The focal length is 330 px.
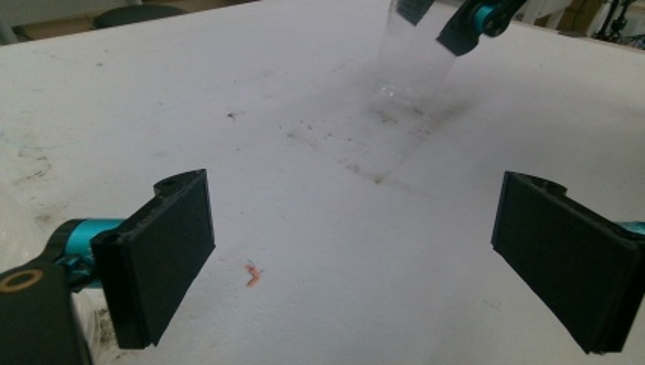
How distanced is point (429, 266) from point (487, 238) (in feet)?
0.131

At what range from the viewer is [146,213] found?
0.231 ft

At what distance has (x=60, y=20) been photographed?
1.484 meters

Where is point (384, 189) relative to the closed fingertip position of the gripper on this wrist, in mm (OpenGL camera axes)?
(26, 3, -78)

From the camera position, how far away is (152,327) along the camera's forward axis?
6.5cm

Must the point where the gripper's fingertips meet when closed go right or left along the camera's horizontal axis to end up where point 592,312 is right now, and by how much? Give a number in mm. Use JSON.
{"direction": "right", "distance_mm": 44}

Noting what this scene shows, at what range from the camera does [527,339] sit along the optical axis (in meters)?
0.129

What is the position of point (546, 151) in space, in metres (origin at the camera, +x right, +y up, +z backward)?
(0.162, 0.023, -0.237)

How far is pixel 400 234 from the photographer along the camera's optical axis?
166 millimetres

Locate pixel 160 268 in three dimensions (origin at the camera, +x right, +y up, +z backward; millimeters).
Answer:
(-34, -18, -69)

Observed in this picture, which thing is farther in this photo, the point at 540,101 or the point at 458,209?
the point at 540,101

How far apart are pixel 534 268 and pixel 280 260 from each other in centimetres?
10.0

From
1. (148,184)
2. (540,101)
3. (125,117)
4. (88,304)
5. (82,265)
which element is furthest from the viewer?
(540,101)

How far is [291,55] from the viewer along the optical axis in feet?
1.124

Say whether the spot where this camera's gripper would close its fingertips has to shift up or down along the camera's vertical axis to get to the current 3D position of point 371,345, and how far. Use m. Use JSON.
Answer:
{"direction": "down", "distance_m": 0.054}

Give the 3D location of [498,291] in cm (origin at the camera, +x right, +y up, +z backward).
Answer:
(7.8, -4.8, -14.5)

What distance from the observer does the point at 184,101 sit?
0.253 metres

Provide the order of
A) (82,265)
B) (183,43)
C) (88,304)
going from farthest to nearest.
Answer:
(183,43) > (88,304) > (82,265)

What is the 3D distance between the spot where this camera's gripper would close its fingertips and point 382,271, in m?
0.052

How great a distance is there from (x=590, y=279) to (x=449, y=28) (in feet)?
0.570

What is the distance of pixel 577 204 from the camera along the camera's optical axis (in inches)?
2.96

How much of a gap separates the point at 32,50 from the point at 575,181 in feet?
1.506

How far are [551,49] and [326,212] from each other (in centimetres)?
43.6

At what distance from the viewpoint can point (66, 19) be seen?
1.484m

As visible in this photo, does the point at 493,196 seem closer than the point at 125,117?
Yes

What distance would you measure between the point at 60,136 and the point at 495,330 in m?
0.264

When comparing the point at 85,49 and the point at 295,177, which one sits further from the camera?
the point at 85,49
